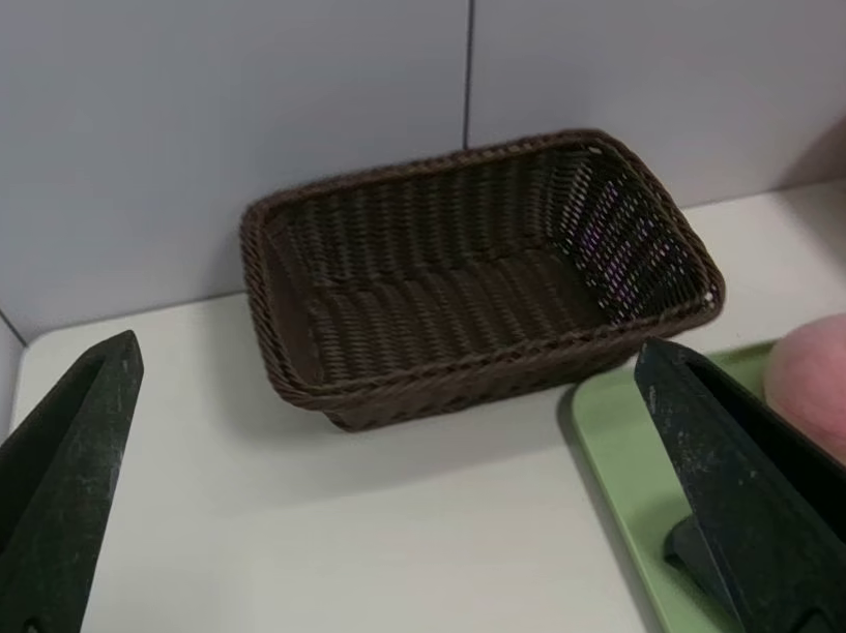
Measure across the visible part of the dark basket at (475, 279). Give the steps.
Physical span ~ 29.8 cm
Edges: (253, 324), (692, 230)
Apparent span = sqrt((692 - 253)**2 + (324 - 230)**2) = 449 px
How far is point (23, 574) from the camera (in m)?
0.074
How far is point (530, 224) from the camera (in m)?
0.562
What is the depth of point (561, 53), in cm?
46.7
